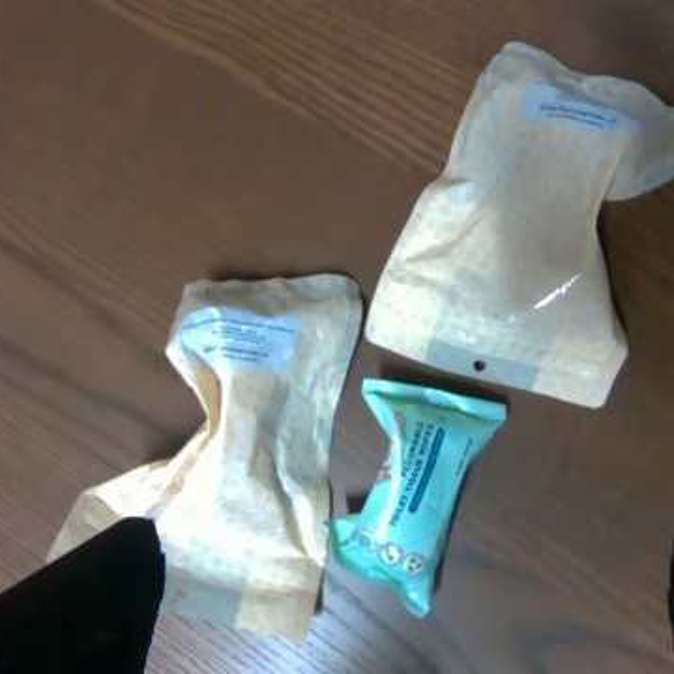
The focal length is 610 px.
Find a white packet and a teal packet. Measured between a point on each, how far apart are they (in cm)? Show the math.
White packet: at (491, 302), depth ≈ 36.0 cm
Teal packet: at (440, 424), depth ≈ 35.0 cm
Gap across the image ≈ 7.7 cm
Depth gap = 36.0 − 35.0 = 1.0 cm
Total distance = √(gap across the image² + depth gap²) = √(7.7² + 1.0²) = 7.8 cm
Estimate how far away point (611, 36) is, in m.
0.406
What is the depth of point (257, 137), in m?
0.426
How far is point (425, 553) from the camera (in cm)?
34.4
